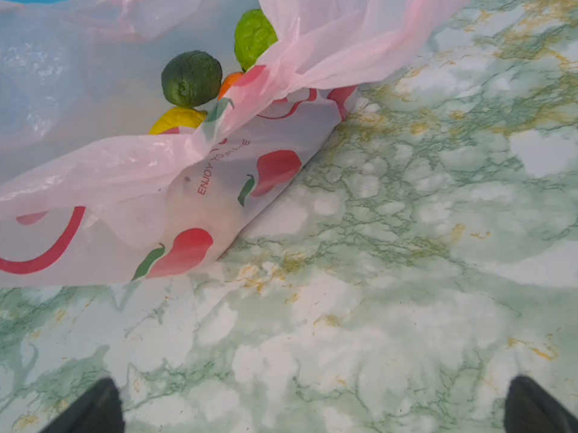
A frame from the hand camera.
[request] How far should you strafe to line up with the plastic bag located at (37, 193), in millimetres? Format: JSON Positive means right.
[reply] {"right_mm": -138}
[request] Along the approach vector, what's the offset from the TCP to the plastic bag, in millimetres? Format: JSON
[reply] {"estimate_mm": 117}
